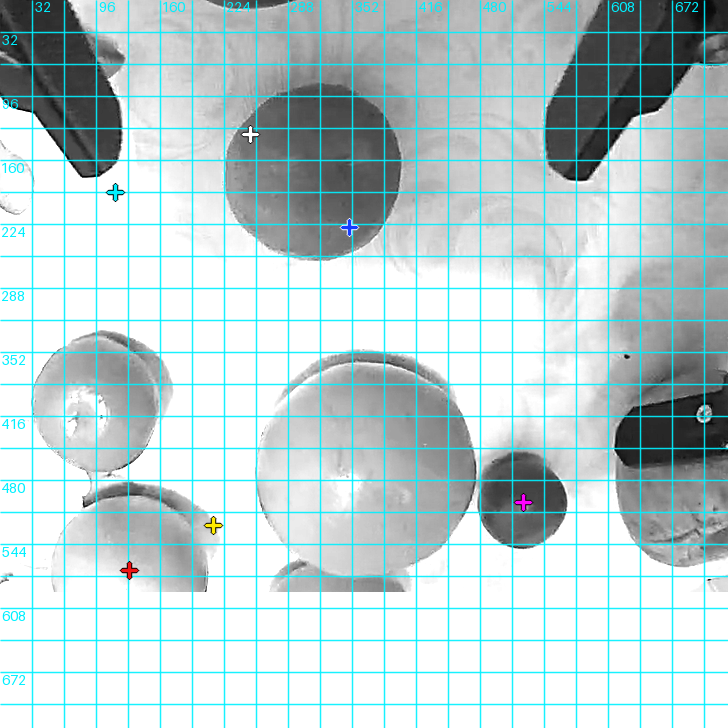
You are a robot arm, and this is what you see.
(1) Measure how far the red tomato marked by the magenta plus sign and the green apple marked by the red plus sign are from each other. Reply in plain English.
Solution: Best guess: 128 mm.
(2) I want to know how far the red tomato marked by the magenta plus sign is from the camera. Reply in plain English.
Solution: Estimated at 181 mm.
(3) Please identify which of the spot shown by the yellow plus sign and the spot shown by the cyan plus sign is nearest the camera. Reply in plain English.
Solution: The spot shown by the cyan plus sign, I think.
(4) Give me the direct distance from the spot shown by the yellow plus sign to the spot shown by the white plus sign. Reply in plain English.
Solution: That's roughly 145 mm.
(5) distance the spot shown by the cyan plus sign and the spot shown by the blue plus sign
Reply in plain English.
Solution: Just about 64 mm.
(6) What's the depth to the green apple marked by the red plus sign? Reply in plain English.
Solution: Maybe 150 mm.
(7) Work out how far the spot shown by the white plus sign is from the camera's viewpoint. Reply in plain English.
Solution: Its depth is about 115 mm.
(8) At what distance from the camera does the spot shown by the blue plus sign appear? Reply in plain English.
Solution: Looks like 123 mm.
